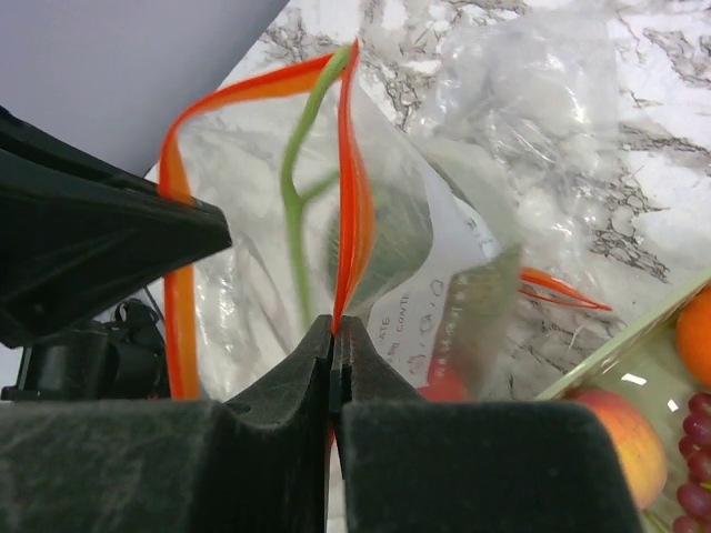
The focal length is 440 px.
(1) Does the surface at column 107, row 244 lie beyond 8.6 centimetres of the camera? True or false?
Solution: True
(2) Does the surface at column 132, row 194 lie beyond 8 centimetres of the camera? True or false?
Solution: True
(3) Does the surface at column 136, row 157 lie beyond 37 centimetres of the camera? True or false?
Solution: True
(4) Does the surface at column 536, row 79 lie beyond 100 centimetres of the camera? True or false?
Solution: False
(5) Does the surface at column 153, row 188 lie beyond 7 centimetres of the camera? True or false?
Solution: True
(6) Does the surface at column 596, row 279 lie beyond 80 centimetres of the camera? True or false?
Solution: False
